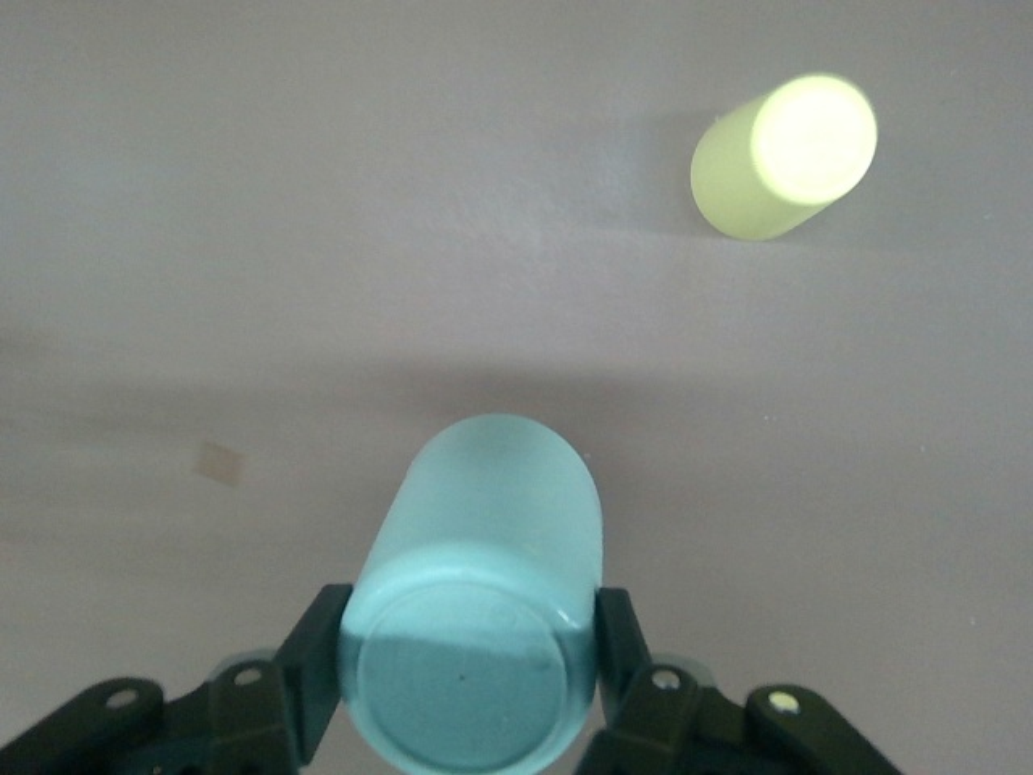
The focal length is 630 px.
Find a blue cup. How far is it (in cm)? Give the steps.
Pixel: (468, 646)
Opposite edges: (356, 587), (592, 602)
Size in the image = sqrt((592 - 356)**2 + (602 - 587)**2) = 236 px
Real size ~ 5.1 cm
Depth = focal length * real size / size in the image = 630 * 5.1 / 236 = 13.6 cm
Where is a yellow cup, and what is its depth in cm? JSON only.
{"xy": [794, 149], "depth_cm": 27.8}
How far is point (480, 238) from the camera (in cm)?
37.1
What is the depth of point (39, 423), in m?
0.40
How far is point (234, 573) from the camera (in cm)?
41.2
